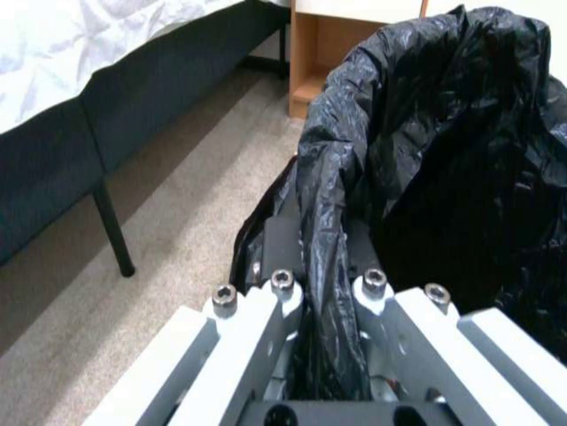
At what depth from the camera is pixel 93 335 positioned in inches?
20.95

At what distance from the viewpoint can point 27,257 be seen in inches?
25.41

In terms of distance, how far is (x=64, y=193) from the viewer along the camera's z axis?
436mm

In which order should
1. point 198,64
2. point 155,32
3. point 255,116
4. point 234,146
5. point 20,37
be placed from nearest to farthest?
1. point 20,37
2. point 155,32
3. point 198,64
4. point 234,146
5. point 255,116

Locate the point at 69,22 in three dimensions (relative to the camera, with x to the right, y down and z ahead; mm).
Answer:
(-250, -167, 335)

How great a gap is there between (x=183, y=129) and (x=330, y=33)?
664mm

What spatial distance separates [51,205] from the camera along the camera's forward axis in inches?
16.62

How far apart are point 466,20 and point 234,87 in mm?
1186

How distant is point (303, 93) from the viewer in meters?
1.063

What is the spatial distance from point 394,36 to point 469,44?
0.155 ft

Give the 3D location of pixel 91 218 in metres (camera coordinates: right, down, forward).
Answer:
(-0.486, 0.010, 0.727)

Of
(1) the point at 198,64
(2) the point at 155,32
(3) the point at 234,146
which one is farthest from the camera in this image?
(3) the point at 234,146

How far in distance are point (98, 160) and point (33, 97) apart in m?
0.168

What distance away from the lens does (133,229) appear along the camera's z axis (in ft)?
2.325

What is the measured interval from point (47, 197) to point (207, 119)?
2.309ft

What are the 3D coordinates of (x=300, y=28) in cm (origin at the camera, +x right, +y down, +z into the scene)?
(5.9, -47.3, 98.4)

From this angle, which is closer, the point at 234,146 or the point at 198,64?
the point at 198,64

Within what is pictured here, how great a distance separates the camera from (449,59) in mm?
176

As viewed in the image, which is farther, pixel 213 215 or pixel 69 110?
pixel 213 215

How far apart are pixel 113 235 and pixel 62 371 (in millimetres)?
193

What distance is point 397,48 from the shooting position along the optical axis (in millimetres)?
163

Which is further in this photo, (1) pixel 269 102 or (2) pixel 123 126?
(1) pixel 269 102

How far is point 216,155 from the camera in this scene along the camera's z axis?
0.916 metres
